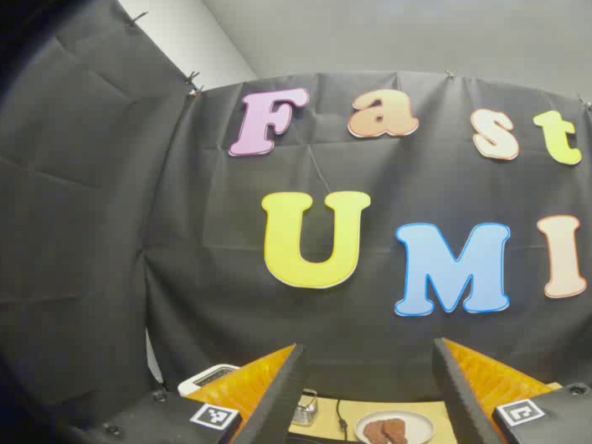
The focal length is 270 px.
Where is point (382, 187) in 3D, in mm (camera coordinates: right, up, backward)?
(267, 126, -802)

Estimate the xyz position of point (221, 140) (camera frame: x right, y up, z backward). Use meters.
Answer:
(-0.331, 0.384, -1.063)

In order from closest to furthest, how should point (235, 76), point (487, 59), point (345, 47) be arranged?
1. point (487, 59)
2. point (345, 47)
3. point (235, 76)

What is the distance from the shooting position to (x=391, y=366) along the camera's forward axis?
680mm

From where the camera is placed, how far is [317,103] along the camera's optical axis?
997mm

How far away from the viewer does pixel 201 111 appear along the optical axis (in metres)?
1.20

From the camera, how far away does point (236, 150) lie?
105.1cm

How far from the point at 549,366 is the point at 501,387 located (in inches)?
35.96

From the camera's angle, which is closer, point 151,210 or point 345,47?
point 151,210

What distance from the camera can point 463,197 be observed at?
709mm

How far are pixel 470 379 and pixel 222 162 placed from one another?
41.94 inches

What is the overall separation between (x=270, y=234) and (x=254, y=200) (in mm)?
151

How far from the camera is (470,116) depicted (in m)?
0.76

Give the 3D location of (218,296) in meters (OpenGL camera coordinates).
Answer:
(-0.276, -0.284, -0.867)

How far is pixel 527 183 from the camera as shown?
0.64 meters

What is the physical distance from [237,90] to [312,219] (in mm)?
875

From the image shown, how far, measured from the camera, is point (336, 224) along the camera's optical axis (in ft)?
2.65

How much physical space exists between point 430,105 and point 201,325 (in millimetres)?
1250

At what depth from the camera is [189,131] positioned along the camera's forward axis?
1.14 m

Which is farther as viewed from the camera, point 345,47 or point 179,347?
point 345,47

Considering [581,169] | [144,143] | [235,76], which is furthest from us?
[235,76]

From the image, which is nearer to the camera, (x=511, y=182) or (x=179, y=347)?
(x=511, y=182)

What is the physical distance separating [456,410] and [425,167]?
0.84 m
